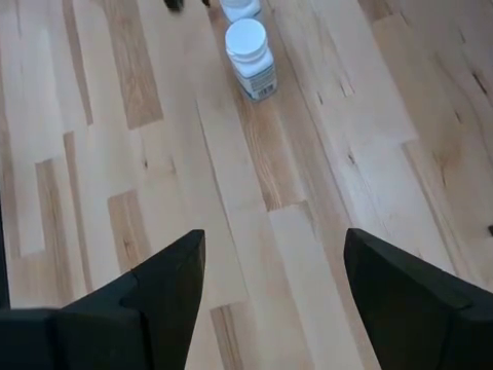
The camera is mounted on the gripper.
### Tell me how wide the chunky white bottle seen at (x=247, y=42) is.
1.6 in

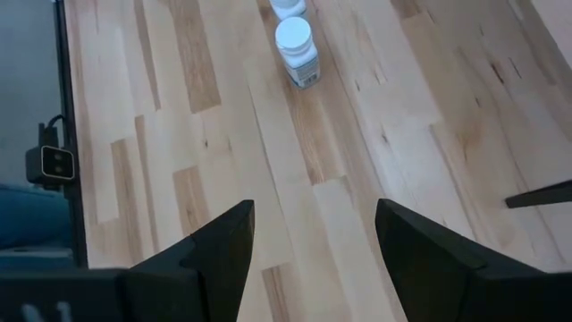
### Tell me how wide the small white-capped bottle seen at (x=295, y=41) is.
1.6 in

